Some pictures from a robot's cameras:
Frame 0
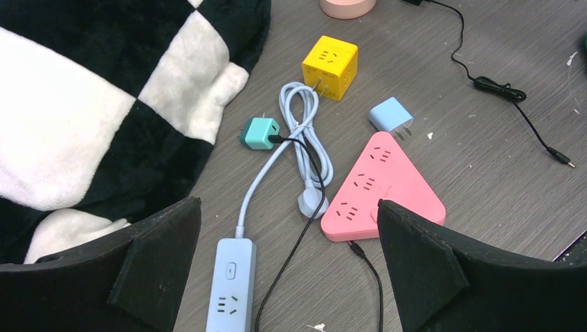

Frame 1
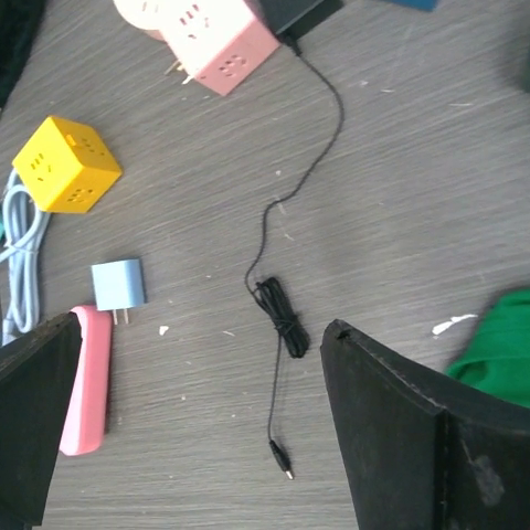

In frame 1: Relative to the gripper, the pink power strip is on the left.
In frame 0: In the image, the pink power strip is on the right.
